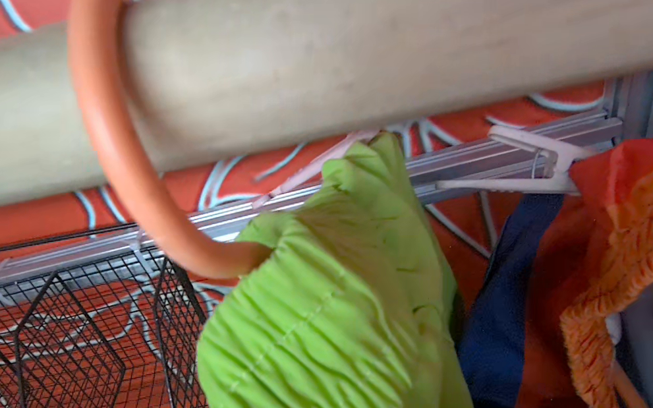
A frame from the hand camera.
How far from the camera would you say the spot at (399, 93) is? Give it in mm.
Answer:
71
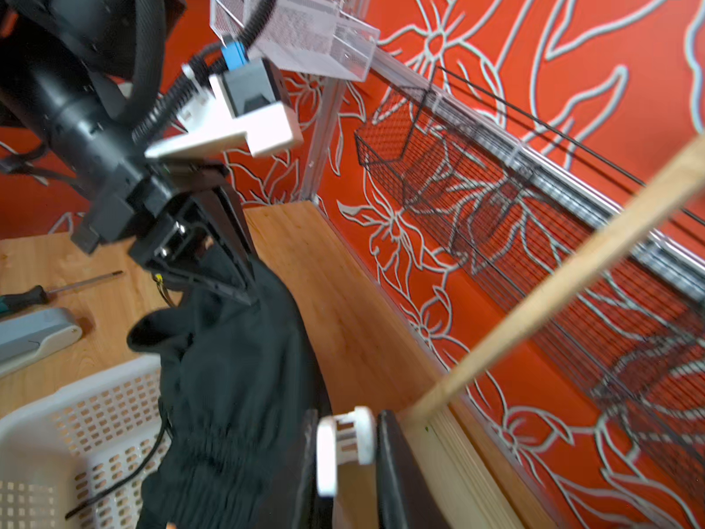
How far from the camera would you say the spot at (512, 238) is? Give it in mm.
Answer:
491
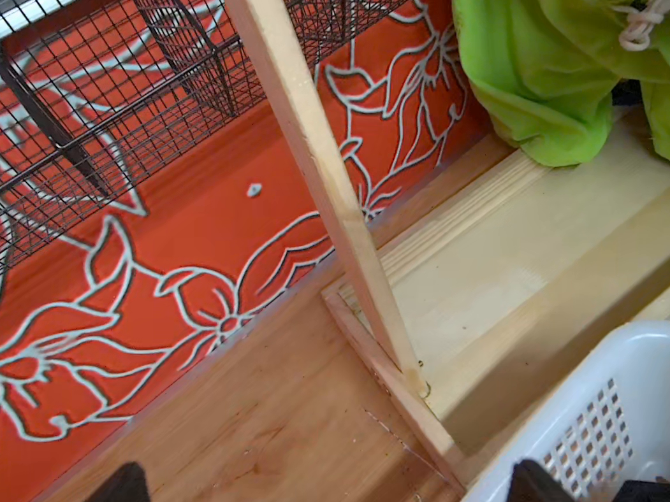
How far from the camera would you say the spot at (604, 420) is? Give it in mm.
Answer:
286
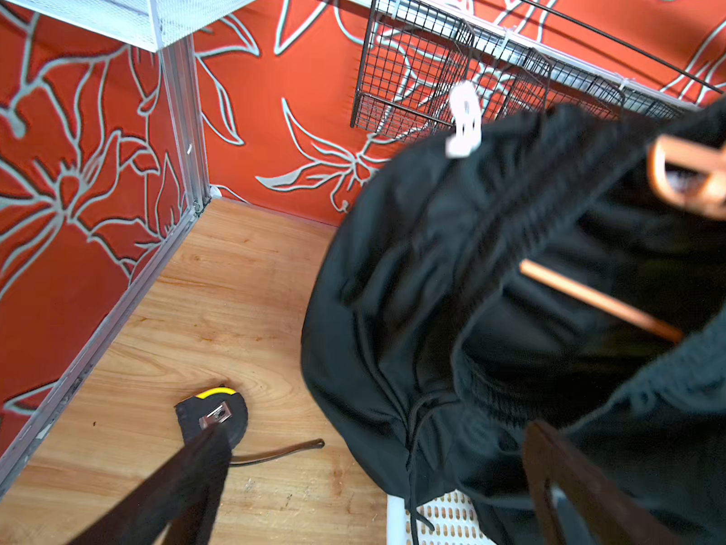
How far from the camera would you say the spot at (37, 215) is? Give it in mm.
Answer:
322
